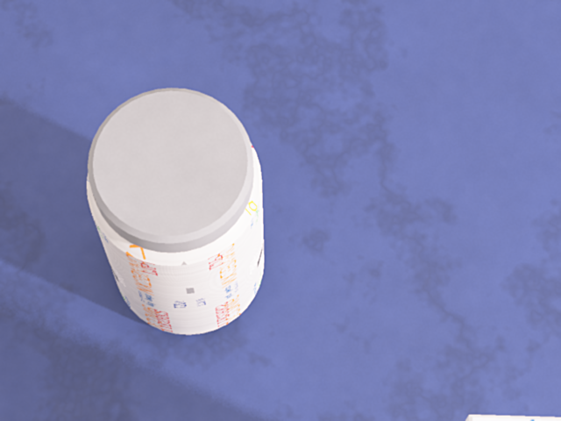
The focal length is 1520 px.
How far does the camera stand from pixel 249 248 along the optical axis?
560 mm

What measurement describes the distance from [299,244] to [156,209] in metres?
0.136

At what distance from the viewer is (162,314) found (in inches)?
23.46

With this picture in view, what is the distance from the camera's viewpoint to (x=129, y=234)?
0.515 m

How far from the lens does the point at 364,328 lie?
62.9 cm

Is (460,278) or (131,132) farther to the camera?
(460,278)

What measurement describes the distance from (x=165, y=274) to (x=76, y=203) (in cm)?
11.8

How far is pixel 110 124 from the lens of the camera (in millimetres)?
525

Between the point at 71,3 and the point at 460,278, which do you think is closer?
the point at 460,278

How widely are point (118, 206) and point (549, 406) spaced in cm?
21.1

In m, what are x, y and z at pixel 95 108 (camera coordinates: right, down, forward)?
(-0.080, -0.044, 0.660)

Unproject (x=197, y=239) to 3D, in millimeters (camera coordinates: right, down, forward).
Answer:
(-28, 10, 515)

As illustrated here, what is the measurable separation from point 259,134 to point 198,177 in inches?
5.55

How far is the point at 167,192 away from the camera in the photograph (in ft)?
1.695

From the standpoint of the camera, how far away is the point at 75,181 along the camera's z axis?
649mm

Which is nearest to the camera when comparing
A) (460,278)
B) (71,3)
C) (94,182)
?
(94,182)

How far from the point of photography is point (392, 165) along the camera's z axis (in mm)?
652

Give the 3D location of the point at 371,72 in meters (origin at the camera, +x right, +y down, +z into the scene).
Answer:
(0.040, -0.061, 0.666)

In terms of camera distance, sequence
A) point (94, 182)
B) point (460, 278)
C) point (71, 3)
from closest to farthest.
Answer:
point (94, 182) < point (460, 278) < point (71, 3)

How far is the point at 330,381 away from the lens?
0.621 meters

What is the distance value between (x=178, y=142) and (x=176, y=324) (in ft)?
0.356

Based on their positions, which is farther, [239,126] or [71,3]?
[71,3]
